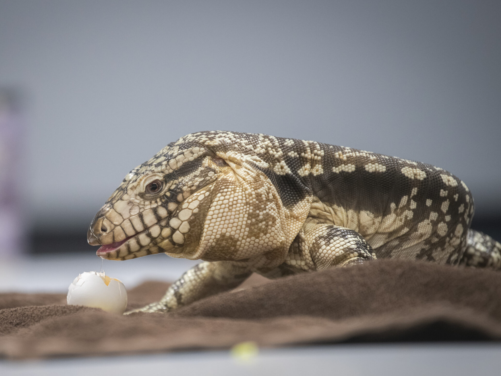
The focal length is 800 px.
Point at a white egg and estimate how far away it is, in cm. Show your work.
Pixel: (98, 292)
Edge pixels: (69, 286), (126, 299)
Size in pixels = sqrt((126 - 69)^2 + (299 - 286)^2) = 58 px
Real size: about 5.1 cm
Distance = focal length * real size / size in pixels = 800 * 5.1 / 58 = 70.3 cm
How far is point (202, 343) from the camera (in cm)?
52.7
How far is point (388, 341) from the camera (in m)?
0.544
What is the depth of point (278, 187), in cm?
69.7
